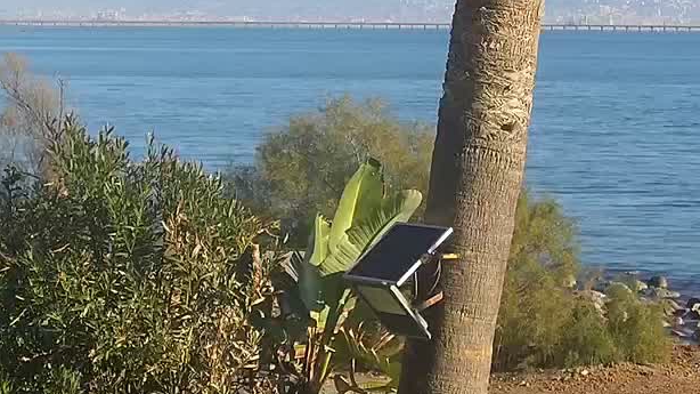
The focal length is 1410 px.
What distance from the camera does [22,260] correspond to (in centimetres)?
654

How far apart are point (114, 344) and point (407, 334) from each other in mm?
1387

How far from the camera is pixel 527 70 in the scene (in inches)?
233

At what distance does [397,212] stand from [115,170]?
205 centimetres

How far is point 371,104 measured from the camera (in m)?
20.9

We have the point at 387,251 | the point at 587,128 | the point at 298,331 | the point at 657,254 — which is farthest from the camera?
the point at 587,128

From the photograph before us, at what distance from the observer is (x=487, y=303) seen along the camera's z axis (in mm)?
5991

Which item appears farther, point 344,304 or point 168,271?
point 344,304

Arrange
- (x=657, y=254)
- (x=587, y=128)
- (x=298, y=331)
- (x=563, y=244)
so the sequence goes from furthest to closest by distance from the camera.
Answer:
(x=587, y=128) → (x=657, y=254) → (x=563, y=244) → (x=298, y=331)

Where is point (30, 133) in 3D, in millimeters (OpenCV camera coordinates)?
(-6124, -1226, 27092)

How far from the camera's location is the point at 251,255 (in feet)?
23.5

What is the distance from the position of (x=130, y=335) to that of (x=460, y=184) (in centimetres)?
170

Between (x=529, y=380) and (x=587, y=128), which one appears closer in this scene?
(x=529, y=380)

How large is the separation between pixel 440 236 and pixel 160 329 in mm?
1551

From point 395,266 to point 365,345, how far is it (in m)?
2.84

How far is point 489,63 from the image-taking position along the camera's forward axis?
5.86 metres

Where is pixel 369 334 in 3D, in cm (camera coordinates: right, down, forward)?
(12, 80, 830)

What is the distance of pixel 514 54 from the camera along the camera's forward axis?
5853 mm

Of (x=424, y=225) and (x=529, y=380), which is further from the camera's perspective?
(x=529, y=380)

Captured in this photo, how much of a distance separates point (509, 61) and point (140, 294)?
2.01 m

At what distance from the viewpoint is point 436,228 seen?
5.80 metres

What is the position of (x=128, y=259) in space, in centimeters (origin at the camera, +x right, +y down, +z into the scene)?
(-103, 29, 660)

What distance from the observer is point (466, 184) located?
587cm
